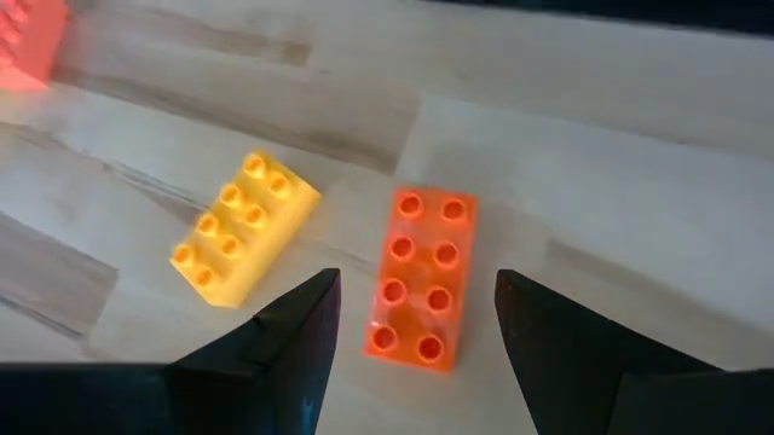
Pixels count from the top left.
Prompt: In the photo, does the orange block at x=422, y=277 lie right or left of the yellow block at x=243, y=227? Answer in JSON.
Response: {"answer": "right"}

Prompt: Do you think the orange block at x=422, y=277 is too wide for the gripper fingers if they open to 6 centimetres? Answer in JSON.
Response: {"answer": false}

